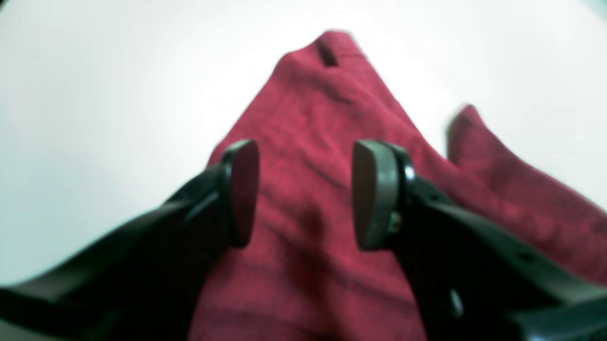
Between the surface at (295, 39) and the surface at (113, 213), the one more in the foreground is the surface at (113, 213).
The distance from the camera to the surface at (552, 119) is 0.221 m.
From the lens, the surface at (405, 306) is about 0.162 m away.
